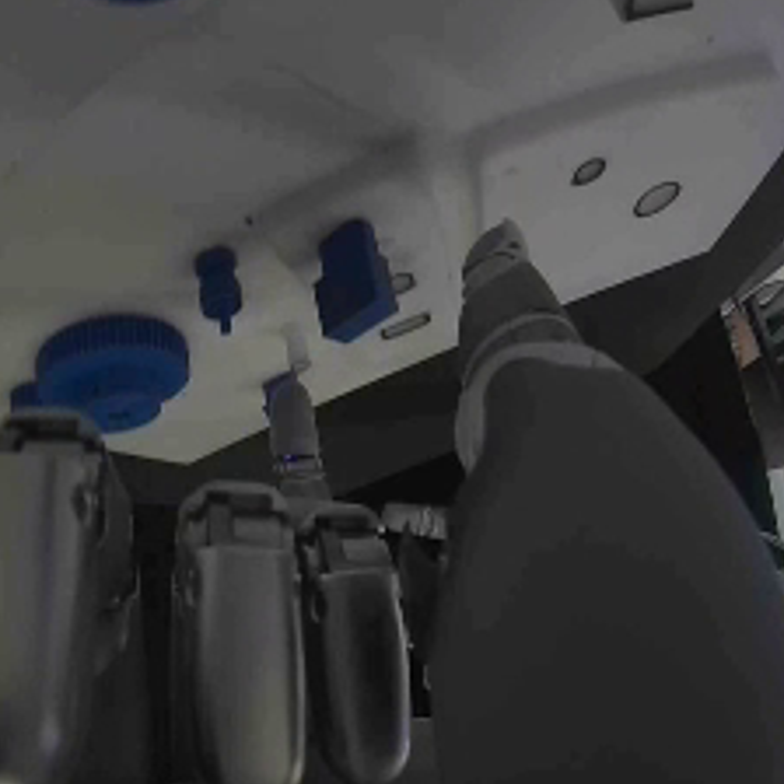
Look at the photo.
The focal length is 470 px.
### width of the blue block seen at column 355, row 295? Reply in plain English.
0.9 inches

### What depth does the camera see the blue block seen at column 355, row 295 at? Reply in plain English.
It's roughly 5.2 inches from the lens.

